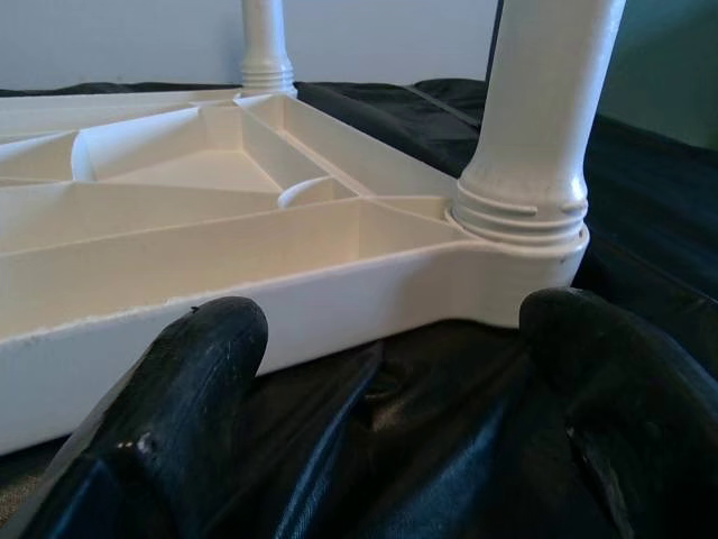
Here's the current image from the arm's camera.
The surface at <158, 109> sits 34.5cm from the camera.
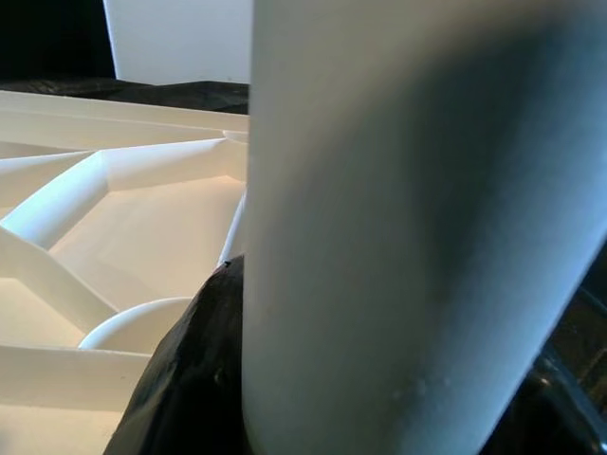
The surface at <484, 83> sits 3.8cm from the camera.
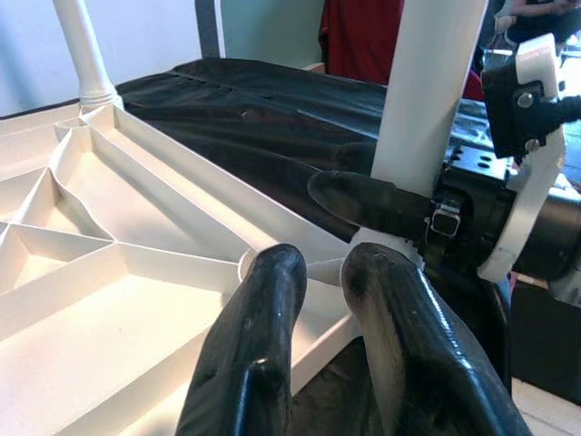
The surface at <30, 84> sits 59.5cm from the camera.
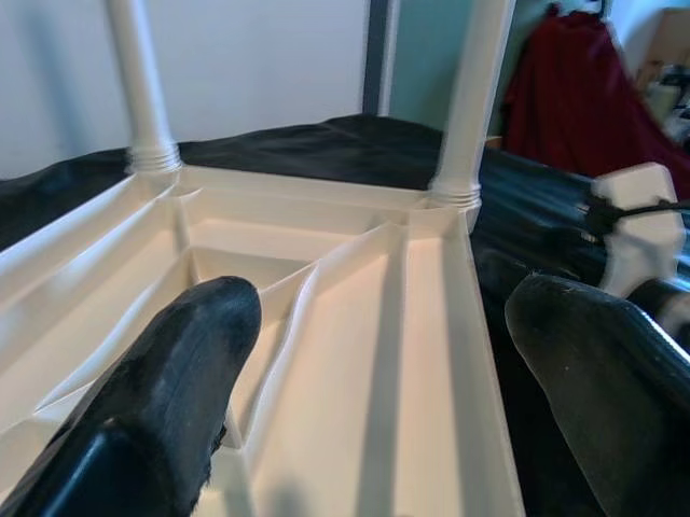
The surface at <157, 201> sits 38.7cm from the camera.
